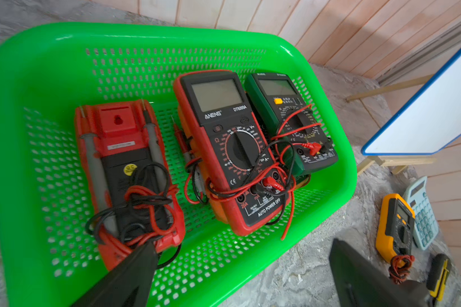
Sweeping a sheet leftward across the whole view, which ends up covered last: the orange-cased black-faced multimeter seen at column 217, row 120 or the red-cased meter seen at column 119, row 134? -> the red-cased meter
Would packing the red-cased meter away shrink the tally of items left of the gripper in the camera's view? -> yes
